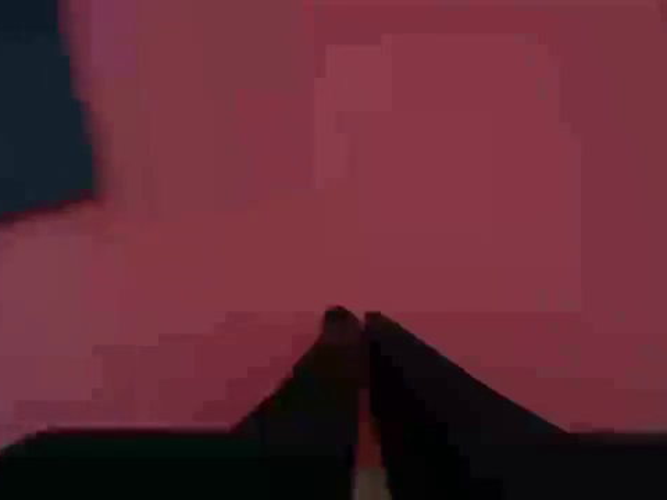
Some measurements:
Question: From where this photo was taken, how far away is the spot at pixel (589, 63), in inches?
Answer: Approx. 6.1 in.

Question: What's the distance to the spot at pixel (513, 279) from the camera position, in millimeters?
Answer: Approx. 126 mm.

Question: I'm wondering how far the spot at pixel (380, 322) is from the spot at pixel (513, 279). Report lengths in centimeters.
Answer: Approx. 5.0 cm.

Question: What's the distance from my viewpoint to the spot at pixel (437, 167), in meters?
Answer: Approx. 0.134 m.

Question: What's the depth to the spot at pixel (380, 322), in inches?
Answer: Approx. 3.8 in.

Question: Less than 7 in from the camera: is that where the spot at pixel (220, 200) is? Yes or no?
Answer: Yes.

